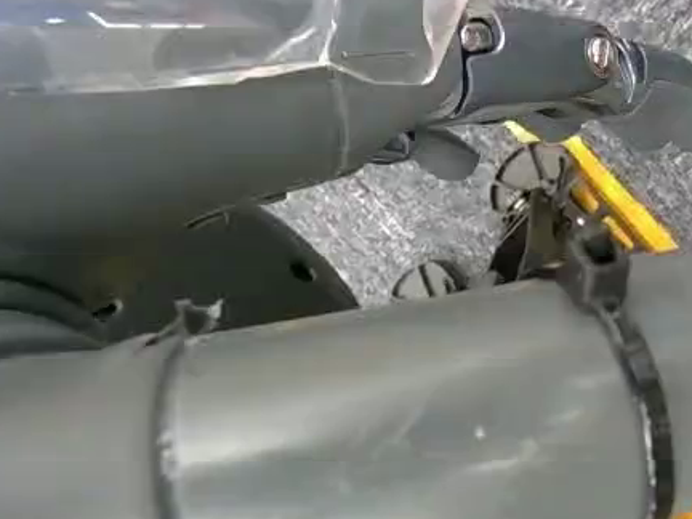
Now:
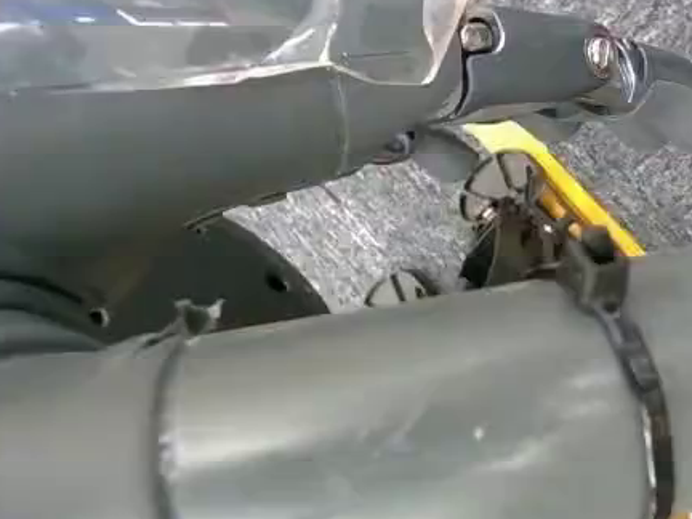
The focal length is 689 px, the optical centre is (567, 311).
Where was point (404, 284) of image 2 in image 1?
[432, 275]
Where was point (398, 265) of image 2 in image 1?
[426, 255]
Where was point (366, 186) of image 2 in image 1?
[395, 176]
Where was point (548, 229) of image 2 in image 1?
[580, 222]
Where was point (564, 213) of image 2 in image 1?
[597, 206]
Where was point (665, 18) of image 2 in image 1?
out of view
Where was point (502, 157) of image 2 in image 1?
[534, 148]
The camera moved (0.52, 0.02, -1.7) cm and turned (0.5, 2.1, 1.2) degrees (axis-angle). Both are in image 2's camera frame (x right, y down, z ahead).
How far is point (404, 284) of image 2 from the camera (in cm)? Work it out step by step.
Same point in image 1: (432, 275)
Lens distortion: small
With the camera's turn undone = (432, 275) rotated by (-0.5, -2.1, -1.2) degrees = (405, 284)
Parallax in x = 405 - 404 = 1 px, too small to triangulate
Depth by eye ≈ 73.6 cm
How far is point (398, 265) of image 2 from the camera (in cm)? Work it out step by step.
Same point in image 1: (426, 255)
Lens distortion: small
With the camera's turn undone = (426, 255) rotated by (-0.5, -2.1, -1.2) degrees = (398, 264)
Parallax in y = 264 - 265 = -1 px, too small to triangulate
Depth by eye ≈ 75.2 cm
